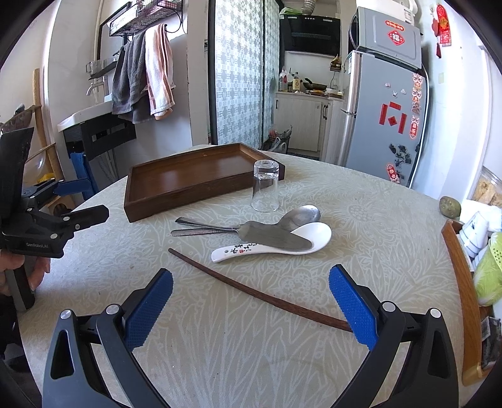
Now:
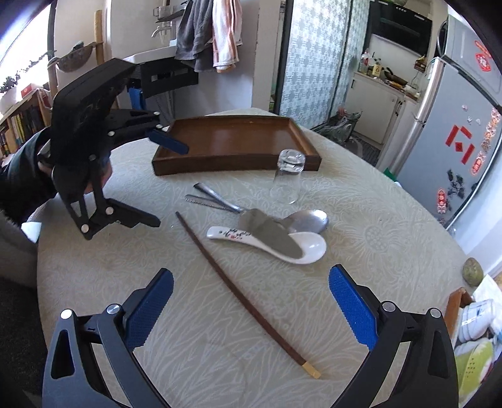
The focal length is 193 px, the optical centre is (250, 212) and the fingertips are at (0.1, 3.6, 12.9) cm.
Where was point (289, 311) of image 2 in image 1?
[328, 296]
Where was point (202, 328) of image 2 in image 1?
[256, 353]
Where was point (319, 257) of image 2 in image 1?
[327, 240]
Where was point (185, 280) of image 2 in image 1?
[211, 311]
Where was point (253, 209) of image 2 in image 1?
[247, 222]
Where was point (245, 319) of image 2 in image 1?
[294, 322]
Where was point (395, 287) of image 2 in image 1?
[397, 242]
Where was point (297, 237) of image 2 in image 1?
[300, 232]
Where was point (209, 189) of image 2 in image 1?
[193, 219]
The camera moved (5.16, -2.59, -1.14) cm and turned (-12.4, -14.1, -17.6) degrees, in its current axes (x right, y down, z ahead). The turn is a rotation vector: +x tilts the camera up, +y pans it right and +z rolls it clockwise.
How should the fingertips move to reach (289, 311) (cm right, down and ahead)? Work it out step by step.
In image 1: (328, 296)
Lens distortion: noticeable, but triangulation still works here
With the camera's turn undone = (328, 296) rotated by (12.4, 14.1, 17.6) degrees = (355, 284)
Shift in x = 355 − 289 = 66 px
Pixels from centre = 355 − 250 = 105 px
Depth = (focal length × move right − pixels from centre × move ahead) ÷ shift = (193 × 5.16 − 105 × (-1.14)) ÷ 66 = (995.88 − (-119.7)) ÷ 66 = 1115.58 ÷ 66 = 16.9 cm
Right of the camera ≈ 3.8 cm
Down from the camera ≈ 9.7 cm
From the fingertips = (right, down, depth) − fingertips = (3.8, 9.7, 16.9) − (0.1, 3.6, 12.9) = (3.7, 6.1, 4.0) cm
Between the fingers? no
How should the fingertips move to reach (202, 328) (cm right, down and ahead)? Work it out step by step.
In image 1: (256, 353)
Lens distortion: noticeable, but triangulation still works here
With the camera's turn undone = (256, 353) rotated by (12.4, 14.1, 17.6) degrees = (267, 301)
Shift in x = 267 − 202 = 65 px
Pixels from centre = 267 − 250 = 17 px
Depth = (focal length × move right − pixels from centre × move ahead) ÷ shift = (193 × 5.16 − 17 × (-1.14)) ÷ 65 = (995.88 − (-19.38)) ÷ 65 = 1015.26 ÷ 65 = 15.6 cm
Right of the camera ≈ -4.7 cm
Down from the camera ≈ 11.1 cm
From the fingertips = (right, down, depth) − fingertips = (-4.7, 11.1, 15.6) − (0.1, 3.6, 12.9) = (-4.8, 7.5, 2.7) cm
Between the fingers? no
